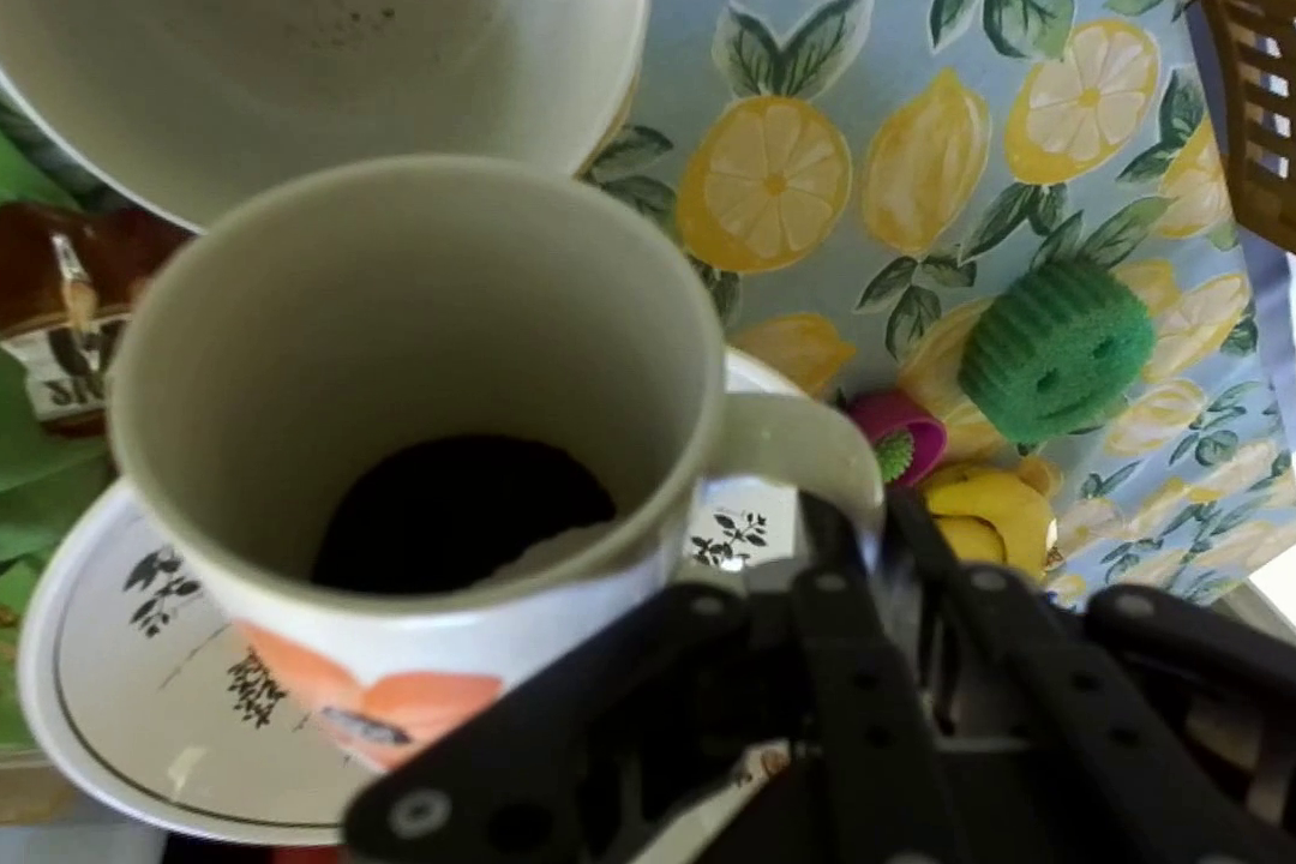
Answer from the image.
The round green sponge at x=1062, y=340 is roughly 9.0 centimeters across.
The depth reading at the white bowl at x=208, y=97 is 22.9 centimeters.
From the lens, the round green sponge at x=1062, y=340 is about 41.8 centimeters away.
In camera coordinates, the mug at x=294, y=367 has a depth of 16.3 centimeters.
